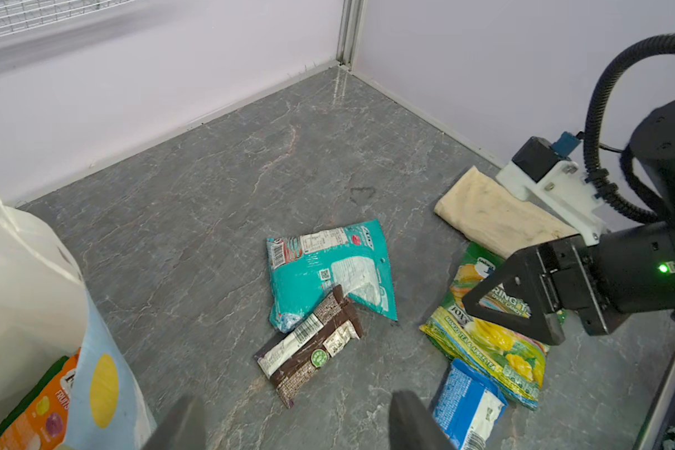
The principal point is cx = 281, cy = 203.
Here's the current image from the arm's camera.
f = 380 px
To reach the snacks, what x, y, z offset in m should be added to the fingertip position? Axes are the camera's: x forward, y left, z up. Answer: [0.365, -0.046, -0.023]
